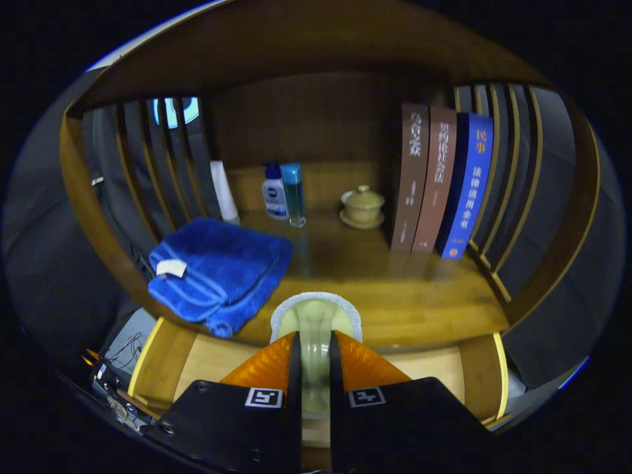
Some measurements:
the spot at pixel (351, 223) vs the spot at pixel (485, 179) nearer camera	the spot at pixel (485, 179)
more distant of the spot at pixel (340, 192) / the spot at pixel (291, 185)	the spot at pixel (340, 192)
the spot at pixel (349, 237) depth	38.0 centimetres
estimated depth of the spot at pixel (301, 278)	30.4 centimetres
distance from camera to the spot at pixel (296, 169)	35.3 centimetres
